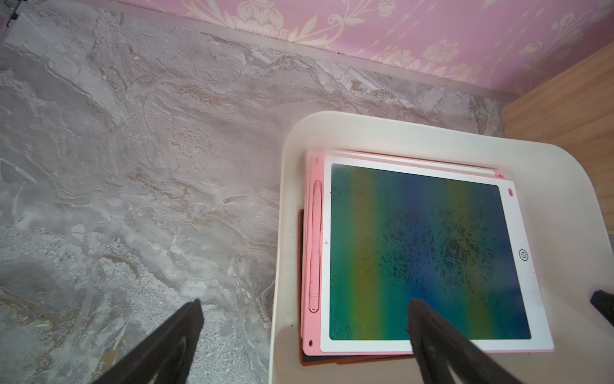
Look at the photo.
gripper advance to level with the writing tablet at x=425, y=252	5.3 in
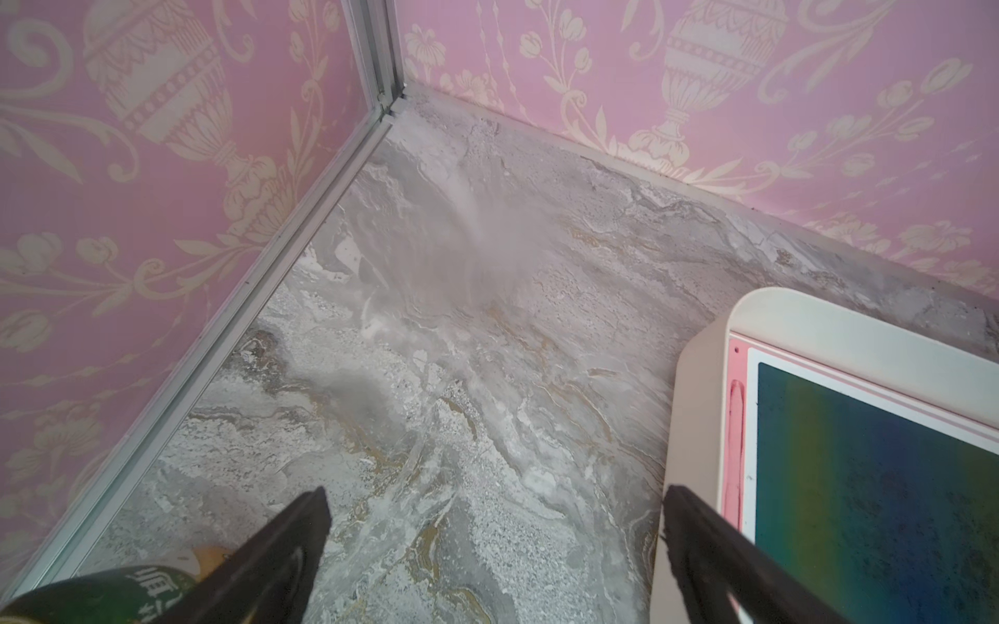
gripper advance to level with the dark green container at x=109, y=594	0.4 in
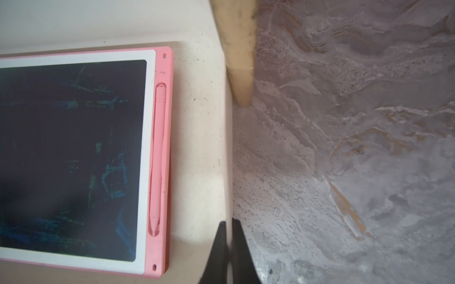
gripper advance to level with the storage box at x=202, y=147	2.9 in
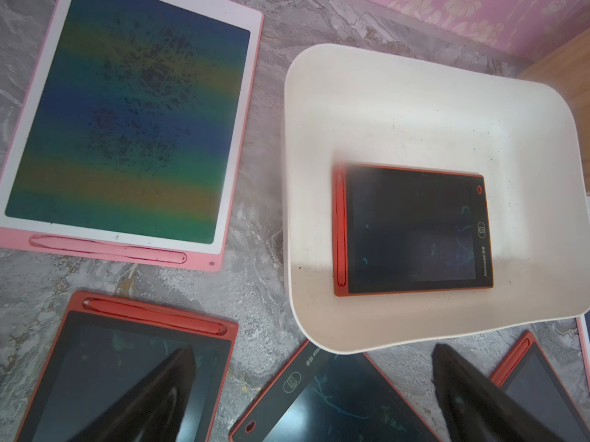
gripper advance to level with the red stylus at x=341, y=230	7.2 in
